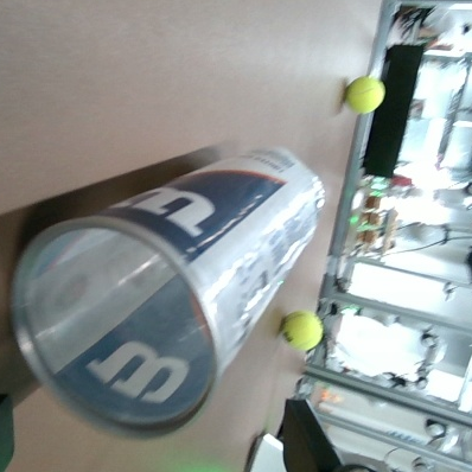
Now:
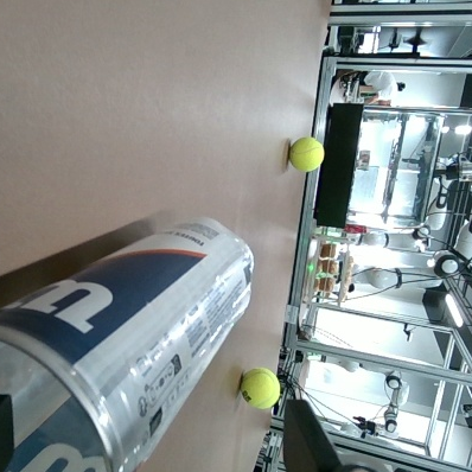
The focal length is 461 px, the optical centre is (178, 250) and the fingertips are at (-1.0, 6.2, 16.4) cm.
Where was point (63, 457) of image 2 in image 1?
[140, 354]
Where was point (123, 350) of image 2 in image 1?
[228, 257]
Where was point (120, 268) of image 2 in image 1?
[213, 183]
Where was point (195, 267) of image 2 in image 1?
[278, 192]
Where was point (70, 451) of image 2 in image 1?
[147, 350]
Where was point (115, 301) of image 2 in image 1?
[217, 212]
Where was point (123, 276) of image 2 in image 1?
[220, 191]
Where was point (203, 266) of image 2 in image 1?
[284, 192]
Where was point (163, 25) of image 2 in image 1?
out of view
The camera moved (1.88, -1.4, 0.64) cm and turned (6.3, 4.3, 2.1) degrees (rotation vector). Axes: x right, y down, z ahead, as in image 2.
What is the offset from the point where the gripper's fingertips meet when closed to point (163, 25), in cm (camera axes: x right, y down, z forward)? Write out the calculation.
In image 1: out of view, so can't triangulate
Depth by eye ≈ 27.8 cm
Right of the camera = (x - centre x) × depth / focal length = (163 - 178) × 27.8 / 461 = -0.9 cm
Down from the camera = (y - centre y) × depth / focal length = (25 - 250) × 27.8 / 461 = -13.6 cm
Offset = (right, down, depth) - fingertips = (-0.9, -13.6, 27.8) - (-1.0, 6.2, 16.4) = (0.1, -19.8, 11.4) cm
Between the fingers? no
